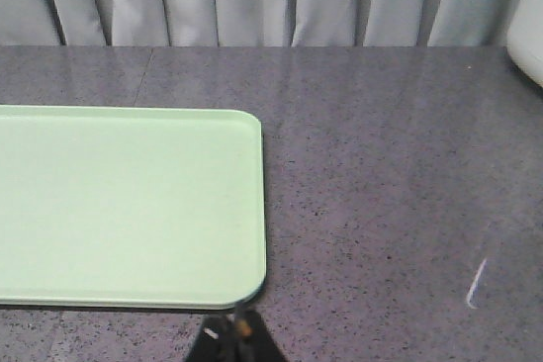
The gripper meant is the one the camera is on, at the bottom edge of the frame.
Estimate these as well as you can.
Distance from the end of the fingers to the tray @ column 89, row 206, please. Give it in inches. Just the number.
12.8
